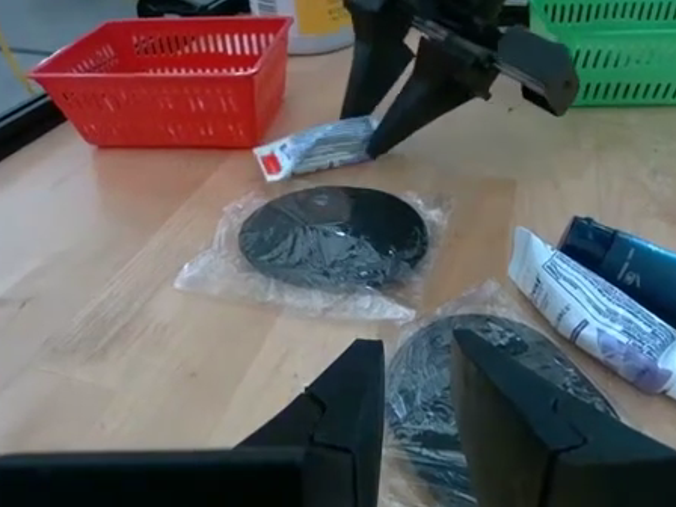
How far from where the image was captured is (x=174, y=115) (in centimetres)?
32.6

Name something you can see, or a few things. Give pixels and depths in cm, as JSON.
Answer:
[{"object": "white tube", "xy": [605, 325], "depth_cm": 18.0}]

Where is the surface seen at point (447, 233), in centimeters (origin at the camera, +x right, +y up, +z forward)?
(5.9, 1.1, 25.8)

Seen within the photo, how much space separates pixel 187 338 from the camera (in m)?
0.219

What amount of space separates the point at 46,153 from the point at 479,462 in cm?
38.2

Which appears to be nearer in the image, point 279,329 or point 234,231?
point 279,329

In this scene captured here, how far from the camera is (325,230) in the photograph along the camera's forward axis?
26.3 centimetres

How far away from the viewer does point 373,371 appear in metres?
0.083

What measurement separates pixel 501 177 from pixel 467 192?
2.7 cm

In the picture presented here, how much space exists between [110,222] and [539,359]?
243 millimetres

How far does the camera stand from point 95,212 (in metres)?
0.302

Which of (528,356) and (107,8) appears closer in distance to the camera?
(528,356)

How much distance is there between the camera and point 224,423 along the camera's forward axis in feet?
0.611

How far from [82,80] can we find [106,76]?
0.017 meters

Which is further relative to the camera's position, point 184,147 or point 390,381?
point 184,147

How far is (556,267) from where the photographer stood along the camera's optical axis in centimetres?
19.8

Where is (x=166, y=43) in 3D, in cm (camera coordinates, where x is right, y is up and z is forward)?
(-13.4, 16.6, 39.5)

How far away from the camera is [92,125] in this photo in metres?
0.340
